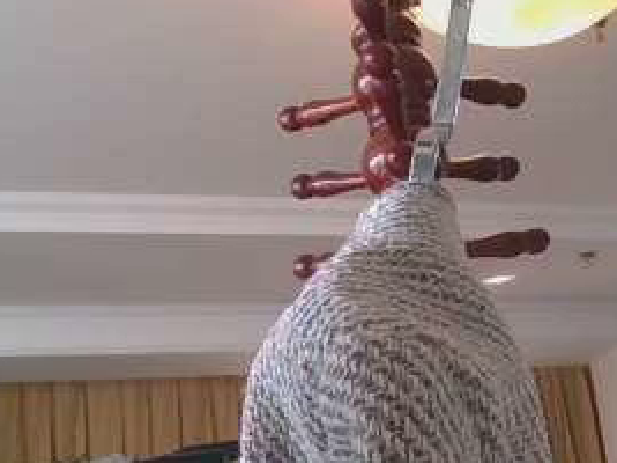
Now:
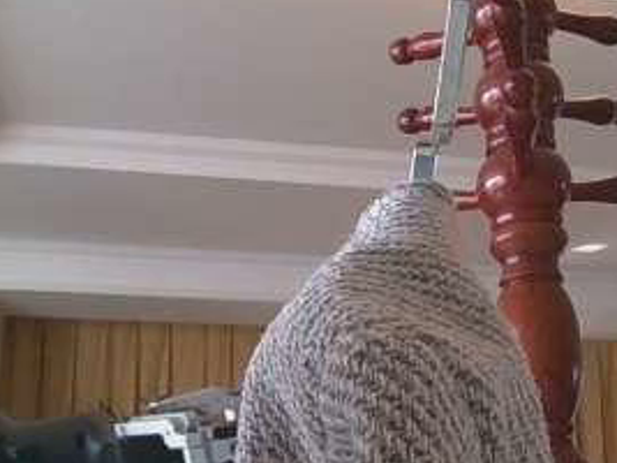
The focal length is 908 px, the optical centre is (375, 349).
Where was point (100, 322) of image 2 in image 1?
[10, 386]
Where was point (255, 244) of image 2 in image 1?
[166, 296]
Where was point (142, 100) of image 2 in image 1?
[40, 160]
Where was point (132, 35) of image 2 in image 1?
[26, 97]
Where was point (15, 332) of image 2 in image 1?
out of view
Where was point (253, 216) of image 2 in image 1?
[161, 269]
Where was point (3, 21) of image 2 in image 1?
out of view
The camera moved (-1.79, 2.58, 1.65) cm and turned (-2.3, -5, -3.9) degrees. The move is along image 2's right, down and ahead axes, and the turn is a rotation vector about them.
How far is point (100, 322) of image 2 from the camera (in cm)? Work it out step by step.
Match in image 1: (10, 386)
Lens distortion: small
Without the rotation = (10, 386) rotated by (2.3, 5, 3.9) degrees = (99, 327)
Disparity in y = 327 - 322 = 5 px, too small to triangulate
Estimated depth ~ 505.5 cm
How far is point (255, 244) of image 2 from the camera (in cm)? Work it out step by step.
Match in image 1: (166, 296)
Lens distortion: small
Without the rotation = (166, 296) rotated by (2.3, 5, 3.9) degrees = (253, 249)
Disparity in y = 249 - 244 = 5 px, too small to triangulate
Estimated depth ~ 449.4 cm
